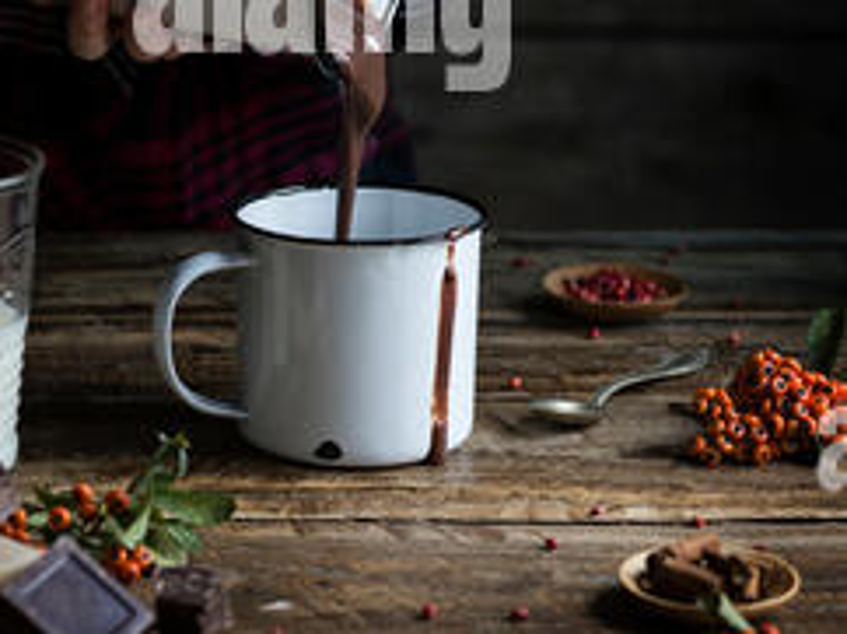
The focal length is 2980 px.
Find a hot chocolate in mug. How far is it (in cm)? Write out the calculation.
Position in the image: (344, 327)
Endpoints: (159, 359), (477, 302)
Size in pixels = √((477 - 159)² + (359 - 302)²) = 323 px
Actual size ≈ 11.3 cm
Distance from the camera = focal length × actual size / size in pixels = 2980 × 11.3 / 323 = 104.3 cm
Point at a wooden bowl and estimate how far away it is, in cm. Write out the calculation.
Position in the image: (701, 614)
Endpoints: (628, 590), (799, 586)
Size in pixels = √((799 - 628)² + (590 - 586)²) = 171 px
Actual size ≈ 5.5 cm
Distance from the camera = focal length × actual size / size in pixels = 2980 × 5.5 / 171 = 95.8 cm
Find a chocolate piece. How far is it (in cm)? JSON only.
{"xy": [57, 628], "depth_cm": 88.8}
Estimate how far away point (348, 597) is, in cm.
94.7
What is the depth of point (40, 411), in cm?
109.4
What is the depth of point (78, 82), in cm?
133.1
